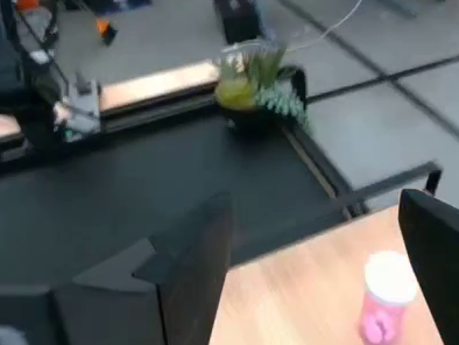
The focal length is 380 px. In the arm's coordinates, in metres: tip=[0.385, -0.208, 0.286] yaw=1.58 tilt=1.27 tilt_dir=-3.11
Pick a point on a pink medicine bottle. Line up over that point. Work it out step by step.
Pink medicine bottle: pixel (385, 298)
Going straight down, the gripper lands: below the image
Gap right in the image ≈ 0.034 m
Gap up in the image ≈ 0.020 m
Image right, in the arm's axes = (cos(yaw), sin(yaw)) = (cos(1.58), sin(1.58)) = (-0.009, 1.000)
Image up, in the arm's axes = (-sin(yaw), cos(yaw)) = (-1.000, -0.009)
Move = gap right · image right + gap up · image up = 0.034 · (-0.009, 1.000) + 0.020 · (-1.000, -0.009) = (-0.020, 0.034) m
Target = tip + move = (0.385, -0.208) + (-0.020, 0.034) = (0.365, -0.174) m
Length of the move = √((-0.020)² + 0.034²) = 0.039 m
Lined up before moving (within 0.02 m)? 0.039 ≥ 0.02, so no
